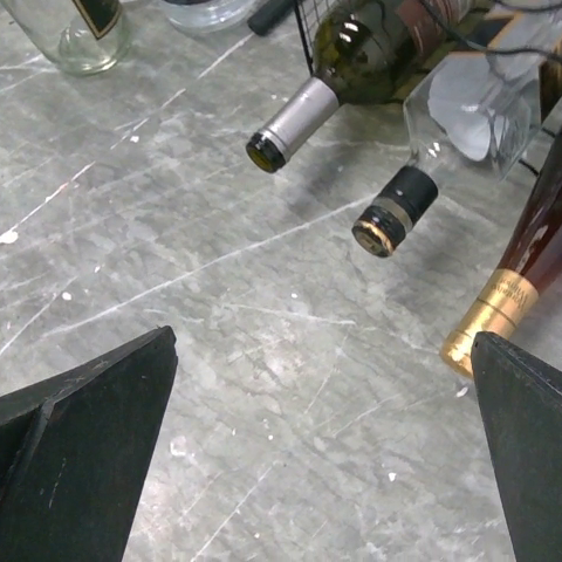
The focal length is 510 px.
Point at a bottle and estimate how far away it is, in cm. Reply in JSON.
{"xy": [377, 35], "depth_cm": 34.9}
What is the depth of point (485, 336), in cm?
13.9
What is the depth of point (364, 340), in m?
0.340
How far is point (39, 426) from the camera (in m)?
0.083
